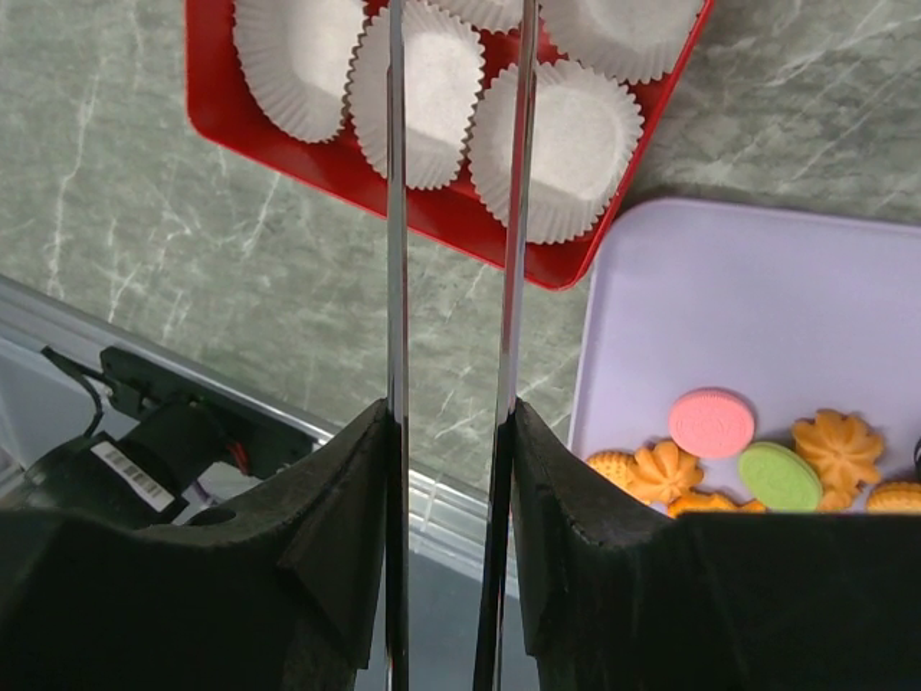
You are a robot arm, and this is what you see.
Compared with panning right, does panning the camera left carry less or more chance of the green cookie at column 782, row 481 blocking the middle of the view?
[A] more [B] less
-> B
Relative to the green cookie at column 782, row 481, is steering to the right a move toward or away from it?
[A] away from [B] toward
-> B
